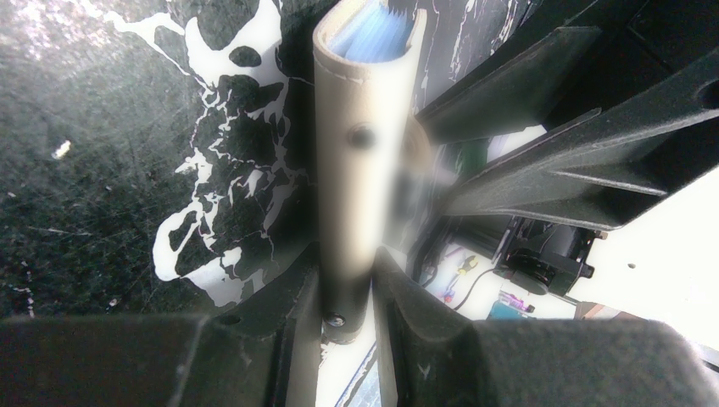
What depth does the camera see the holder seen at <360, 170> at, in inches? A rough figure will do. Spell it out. Three inches.
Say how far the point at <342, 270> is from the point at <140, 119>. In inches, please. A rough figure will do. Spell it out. Three inches.
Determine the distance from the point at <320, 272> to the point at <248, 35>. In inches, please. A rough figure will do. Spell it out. Three inches.
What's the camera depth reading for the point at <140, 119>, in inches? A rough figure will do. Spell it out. Three inches.
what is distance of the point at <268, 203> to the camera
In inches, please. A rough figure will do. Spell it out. Five inches.
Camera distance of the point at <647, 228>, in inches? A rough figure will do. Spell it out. Fourteen inches.
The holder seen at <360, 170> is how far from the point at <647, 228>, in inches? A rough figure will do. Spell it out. Fifteen inches.
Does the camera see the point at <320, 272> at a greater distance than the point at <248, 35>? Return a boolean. True
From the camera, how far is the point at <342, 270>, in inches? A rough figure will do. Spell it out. Four inches.
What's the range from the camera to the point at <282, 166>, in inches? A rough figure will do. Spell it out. Five inches.
